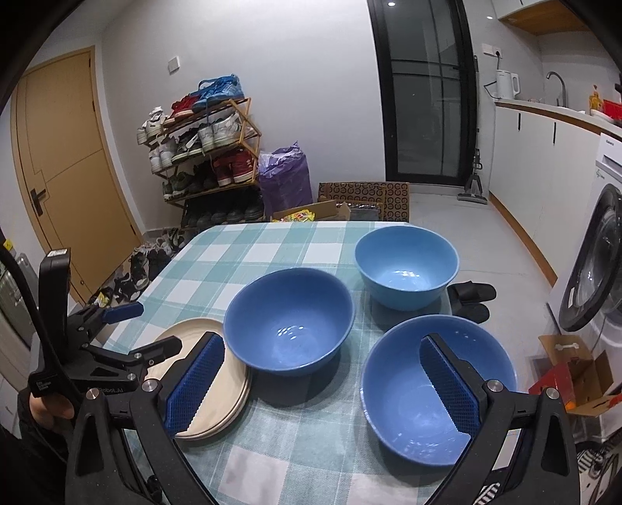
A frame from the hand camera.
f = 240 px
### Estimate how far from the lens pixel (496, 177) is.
The depth is 140.0 centimeters.

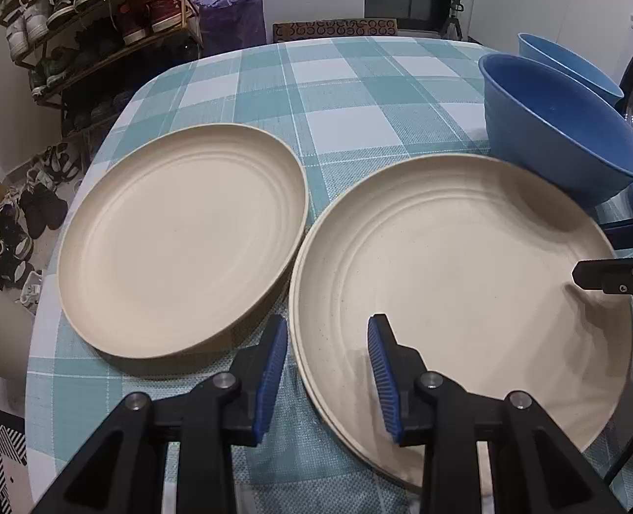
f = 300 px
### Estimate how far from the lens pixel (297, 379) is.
The depth is 14.8 centimeters.

